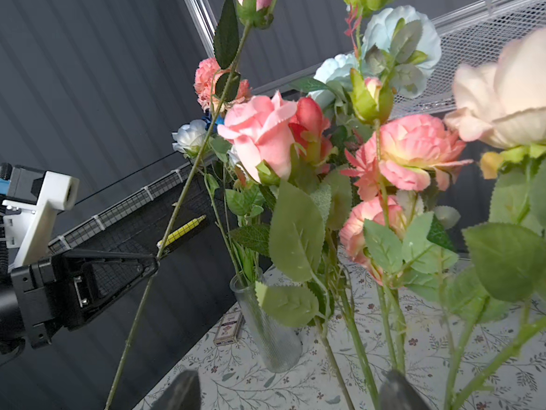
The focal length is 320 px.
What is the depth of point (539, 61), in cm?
14.8
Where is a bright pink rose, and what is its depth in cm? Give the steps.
Pixel: (255, 127)
Edges: (217, 131), (293, 138)
Size in pixels = √((293 - 217)² + (138 - 131)²) = 76 px
Real size ≈ 5.3 cm
Distance = focal length × real size / size in pixels = 320 × 5.3 / 76 = 22.3 cm
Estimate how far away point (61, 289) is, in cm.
28.3
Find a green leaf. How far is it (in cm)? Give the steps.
Pixel: (508, 253)
Edges: (476, 270), (545, 245)
Size in pixels = √((545 - 476)² + (270 - 245)²) = 73 px
Real size ≈ 3.3 cm
Distance = focal length × real size / size in pixels = 320 × 3.3 / 73 = 14.5 cm
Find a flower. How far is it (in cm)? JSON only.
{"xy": [533, 98], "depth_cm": 15.0}
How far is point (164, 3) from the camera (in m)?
0.816
